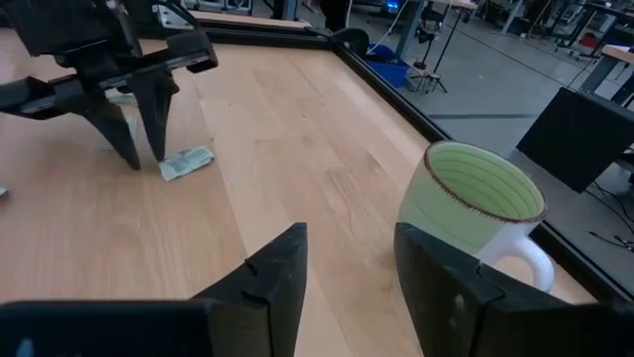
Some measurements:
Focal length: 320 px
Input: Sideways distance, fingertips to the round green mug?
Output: 5 inches right
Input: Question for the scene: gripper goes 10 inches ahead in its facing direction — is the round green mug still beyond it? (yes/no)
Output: no
